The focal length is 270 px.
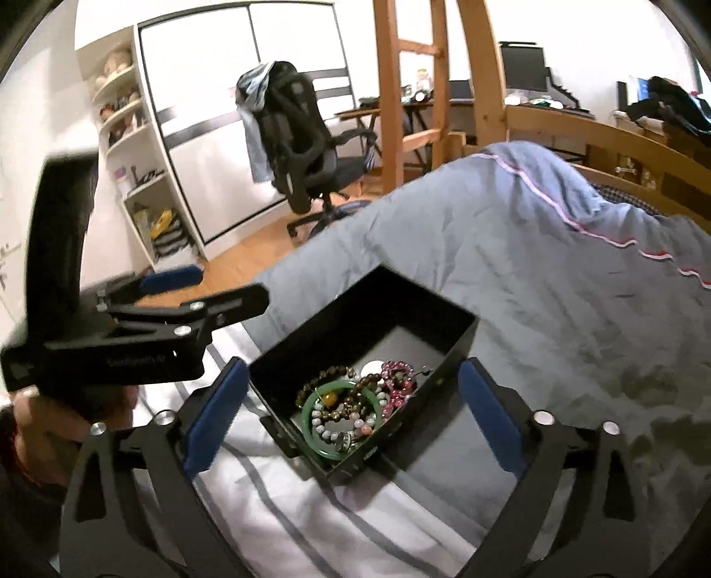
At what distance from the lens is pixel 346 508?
17.1 centimetres

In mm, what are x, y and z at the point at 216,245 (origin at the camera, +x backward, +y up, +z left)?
(-1968, 347, 1108)

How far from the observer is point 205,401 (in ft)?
0.263

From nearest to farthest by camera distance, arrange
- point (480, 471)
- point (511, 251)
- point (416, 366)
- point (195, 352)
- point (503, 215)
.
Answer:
point (195, 352) < point (480, 471) < point (416, 366) < point (511, 251) < point (503, 215)

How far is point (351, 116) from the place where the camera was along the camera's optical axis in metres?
1.839

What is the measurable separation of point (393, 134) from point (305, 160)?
0.841m

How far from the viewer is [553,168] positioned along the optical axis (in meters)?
0.422

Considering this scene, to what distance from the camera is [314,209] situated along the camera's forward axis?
200.7 centimetres

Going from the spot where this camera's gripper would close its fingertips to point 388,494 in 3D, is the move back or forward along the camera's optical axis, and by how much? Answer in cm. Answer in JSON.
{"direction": "forward", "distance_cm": 4.6}

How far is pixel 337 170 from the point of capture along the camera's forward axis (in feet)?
4.754

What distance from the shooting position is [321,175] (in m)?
1.381

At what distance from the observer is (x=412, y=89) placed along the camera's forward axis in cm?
175.9

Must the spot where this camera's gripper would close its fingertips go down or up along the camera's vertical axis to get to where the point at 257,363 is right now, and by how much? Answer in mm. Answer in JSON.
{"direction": "down", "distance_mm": 28}

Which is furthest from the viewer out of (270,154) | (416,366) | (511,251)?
(270,154)

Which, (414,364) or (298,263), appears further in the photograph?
(298,263)

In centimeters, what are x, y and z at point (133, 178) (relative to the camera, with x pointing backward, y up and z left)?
(-146.2, 84.9, 170.2)

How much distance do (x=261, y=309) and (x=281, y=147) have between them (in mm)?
1407

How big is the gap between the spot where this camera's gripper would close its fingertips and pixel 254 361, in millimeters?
131

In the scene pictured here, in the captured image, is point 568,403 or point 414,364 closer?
point 568,403

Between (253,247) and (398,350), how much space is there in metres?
1.874

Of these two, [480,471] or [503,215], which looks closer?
[480,471]

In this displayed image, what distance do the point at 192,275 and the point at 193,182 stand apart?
196.2 cm

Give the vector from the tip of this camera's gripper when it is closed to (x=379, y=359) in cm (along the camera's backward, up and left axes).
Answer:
(-15.6, -3.7, -2.4)

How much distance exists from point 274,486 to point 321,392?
0.104m

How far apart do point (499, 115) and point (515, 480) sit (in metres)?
0.883

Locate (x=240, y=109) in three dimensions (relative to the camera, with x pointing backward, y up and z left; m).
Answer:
(-1.104, 0.924, 0.595)

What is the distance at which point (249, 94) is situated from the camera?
1009mm
